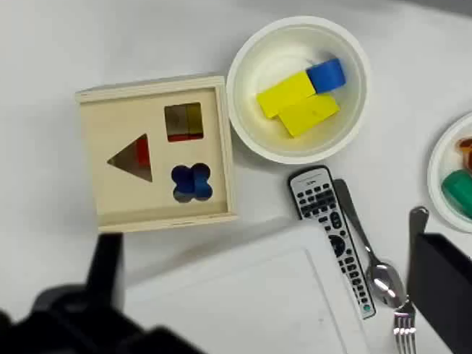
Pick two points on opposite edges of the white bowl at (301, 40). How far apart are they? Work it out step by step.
Actual span ≈ 15.7 cm
Opposite edges: (298, 16), (298, 163)
Apparent span = 163 − 16 = 147 px
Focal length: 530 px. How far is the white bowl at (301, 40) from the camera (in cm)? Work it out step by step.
Depth = focal length × actual span ÷ apparent span = 530 × 15.7 ÷ 147 = 56.6 cm
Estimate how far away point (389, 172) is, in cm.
62.5
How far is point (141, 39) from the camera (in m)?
0.609
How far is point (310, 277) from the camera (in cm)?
58.9
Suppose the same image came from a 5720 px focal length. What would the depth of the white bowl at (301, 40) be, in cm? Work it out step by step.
Depth = focal length × actual span ÷ apparent span = 5720 × 15.7 ÷ 147 = 610.9 cm
